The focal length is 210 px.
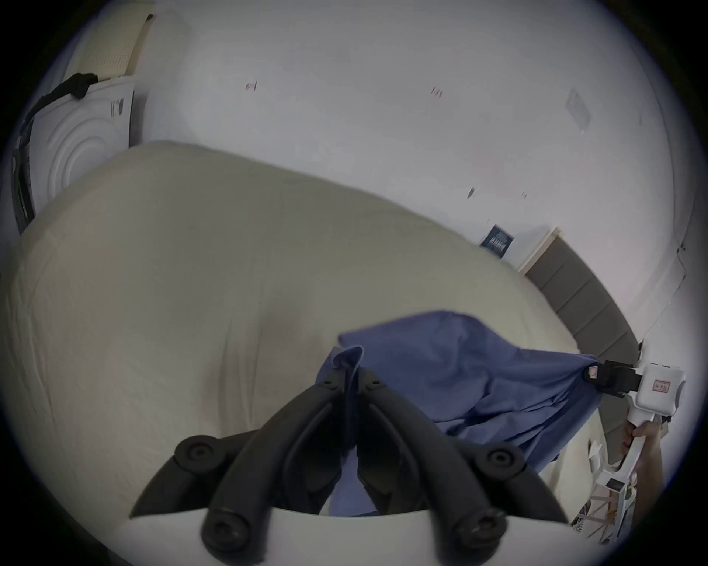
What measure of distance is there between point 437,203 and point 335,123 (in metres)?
0.517

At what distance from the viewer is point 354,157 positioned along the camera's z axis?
0.685 metres

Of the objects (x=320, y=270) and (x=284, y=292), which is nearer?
(x=284, y=292)

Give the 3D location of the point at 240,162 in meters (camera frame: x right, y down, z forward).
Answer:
(-0.377, -0.402, 0.549)

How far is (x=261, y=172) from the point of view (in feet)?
1.740

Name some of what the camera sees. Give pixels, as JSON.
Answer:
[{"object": "shirt", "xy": [459, 378]}]

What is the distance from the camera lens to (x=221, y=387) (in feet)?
0.520

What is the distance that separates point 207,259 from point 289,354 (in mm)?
181

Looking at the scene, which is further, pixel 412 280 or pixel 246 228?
pixel 412 280

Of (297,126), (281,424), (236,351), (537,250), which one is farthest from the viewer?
(537,250)

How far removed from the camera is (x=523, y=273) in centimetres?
95.2

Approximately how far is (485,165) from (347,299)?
83.8 centimetres

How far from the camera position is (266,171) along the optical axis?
552 millimetres

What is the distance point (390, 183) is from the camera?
75.2 centimetres

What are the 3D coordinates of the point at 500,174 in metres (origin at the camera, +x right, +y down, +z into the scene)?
(0.633, -0.475, 0.685)

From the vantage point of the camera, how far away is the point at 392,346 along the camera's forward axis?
0.265 metres

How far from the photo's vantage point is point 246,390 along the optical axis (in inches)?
6.61

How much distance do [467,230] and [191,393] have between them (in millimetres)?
1072
